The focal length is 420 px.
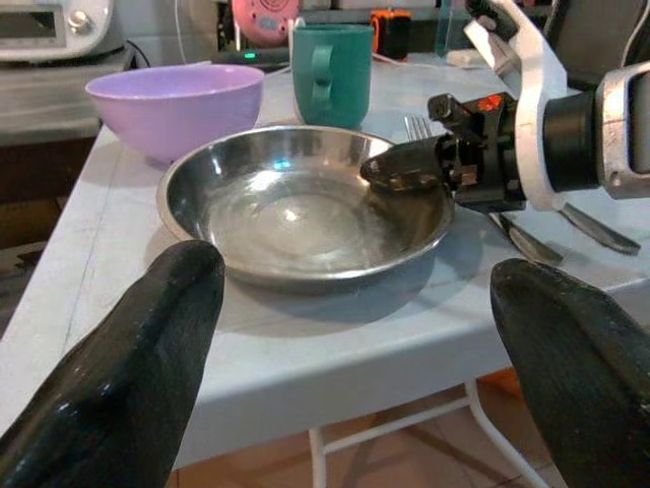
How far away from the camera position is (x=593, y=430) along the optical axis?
0.06 m

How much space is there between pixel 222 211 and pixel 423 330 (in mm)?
147

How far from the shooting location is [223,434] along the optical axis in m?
0.16

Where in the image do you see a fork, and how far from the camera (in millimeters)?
(416, 126), 412 millimeters

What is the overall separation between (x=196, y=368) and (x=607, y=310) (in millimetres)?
76

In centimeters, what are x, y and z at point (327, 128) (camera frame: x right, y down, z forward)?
(-0.1, -8.4, 30.9)

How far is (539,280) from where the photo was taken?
83 mm

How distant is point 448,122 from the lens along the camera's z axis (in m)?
0.20

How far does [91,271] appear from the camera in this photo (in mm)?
220

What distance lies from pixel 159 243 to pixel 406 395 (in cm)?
16.1

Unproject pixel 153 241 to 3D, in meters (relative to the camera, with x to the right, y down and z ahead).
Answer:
(-0.104, 0.000, 0.246)

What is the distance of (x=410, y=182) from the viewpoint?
0.25m

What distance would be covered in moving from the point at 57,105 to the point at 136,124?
31.7cm

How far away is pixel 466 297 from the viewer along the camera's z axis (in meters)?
0.20

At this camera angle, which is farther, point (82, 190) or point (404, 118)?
point (404, 118)

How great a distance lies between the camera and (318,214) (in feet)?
0.88

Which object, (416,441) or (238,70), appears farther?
(416,441)
